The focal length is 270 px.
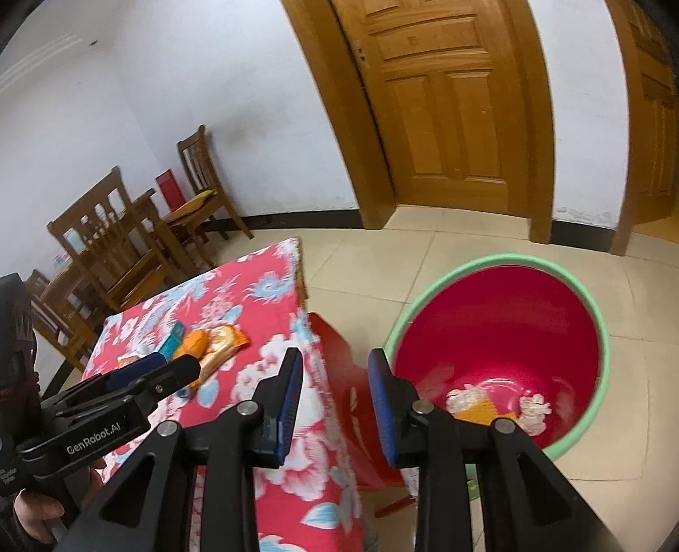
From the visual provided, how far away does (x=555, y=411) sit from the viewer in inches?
10.89

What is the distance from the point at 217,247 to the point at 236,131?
973mm

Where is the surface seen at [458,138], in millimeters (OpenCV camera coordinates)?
(581, -681, 1130)

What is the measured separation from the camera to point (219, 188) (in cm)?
167.8

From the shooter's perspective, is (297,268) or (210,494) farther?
(297,268)

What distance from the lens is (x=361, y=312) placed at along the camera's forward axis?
3.538 ft

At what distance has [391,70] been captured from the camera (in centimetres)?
105.3

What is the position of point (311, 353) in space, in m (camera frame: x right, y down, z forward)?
(-0.030, 0.081, 0.278)

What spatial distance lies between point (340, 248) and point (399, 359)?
3.948 ft

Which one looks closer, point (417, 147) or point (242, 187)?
point (417, 147)

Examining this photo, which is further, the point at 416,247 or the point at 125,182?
the point at 125,182

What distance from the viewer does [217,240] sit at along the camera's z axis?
2.176 meters

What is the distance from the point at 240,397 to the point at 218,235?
2.280m

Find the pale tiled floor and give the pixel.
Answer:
(628,459)

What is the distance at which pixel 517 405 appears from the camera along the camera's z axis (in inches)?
13.25

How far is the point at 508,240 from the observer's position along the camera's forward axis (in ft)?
3.590

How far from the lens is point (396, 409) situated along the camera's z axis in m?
0.079

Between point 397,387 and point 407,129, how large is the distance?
4.772ft
